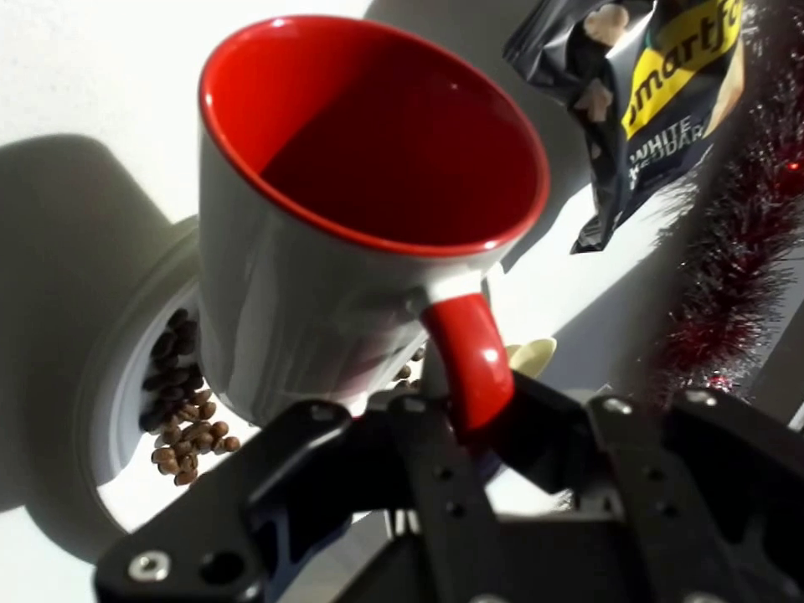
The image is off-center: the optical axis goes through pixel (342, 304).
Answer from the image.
Measured from the camera, what are the coordinates of the red handle along x forward, y left, z up? Please use inches. -> (5.1, -0.9, -0.1)
Locate the mug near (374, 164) in 3D relative to the camera. Output x, y, z in inches, where the axes are x forward, y left, z up. -> (7.1, -0.4, 1.6)
